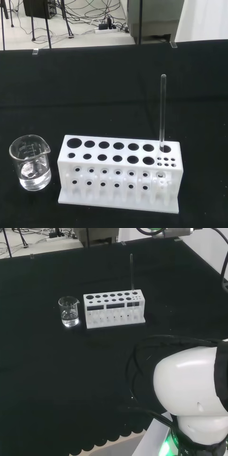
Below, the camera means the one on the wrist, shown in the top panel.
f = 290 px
- Give me a length estimate for the white test tube rack located at (x=118, y=176). Reply in plain English.
- The physical length of the white test tube rack located at (x=118, y=176) comes to roughly 22.7 cm.
- What does the white test tube rack located at (x=118, y=176) measure across? Reply in plain English.
- The white test tube rack located at (x=118, y=176) is roughly 13.3 cm across.
